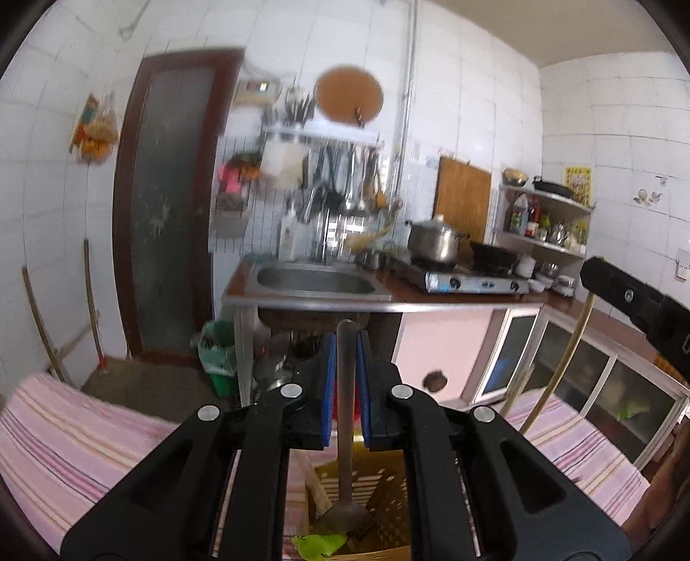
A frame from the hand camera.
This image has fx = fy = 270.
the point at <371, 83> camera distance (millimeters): 1170
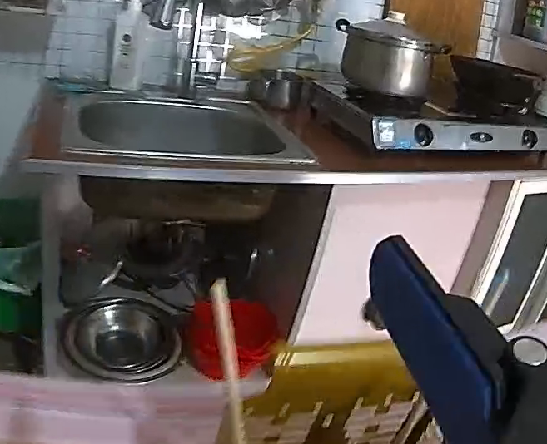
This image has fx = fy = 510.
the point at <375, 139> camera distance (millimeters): 1134
